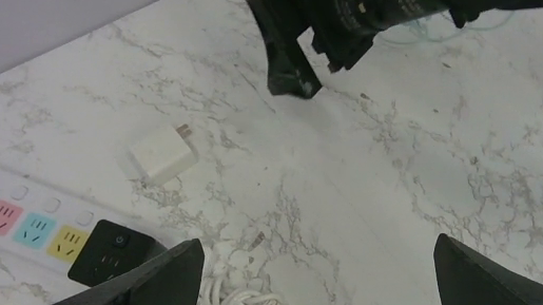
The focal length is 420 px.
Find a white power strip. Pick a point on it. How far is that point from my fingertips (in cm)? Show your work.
Where the fingertips would meet: pixel (317, 249), depth ~ 14.9 cm
White power strip: pixel (32, 220), depth ~ 43.7 cm
Forward = object depth - fingertip depth = 43.7 - 14.9 = 28.8 cm
Right of the fingertips ~ -30.8 cm
Down from the fingertips ~ 0.5 cm
Total distance = sqrt(forward**2 + right**2 + down**2) = sqrt(28.8**2 + (-30.8)**2 + 0.5**2) = 42.2 cm
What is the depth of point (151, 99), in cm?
53.9
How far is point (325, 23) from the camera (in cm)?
35.0
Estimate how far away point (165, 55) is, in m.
0.569
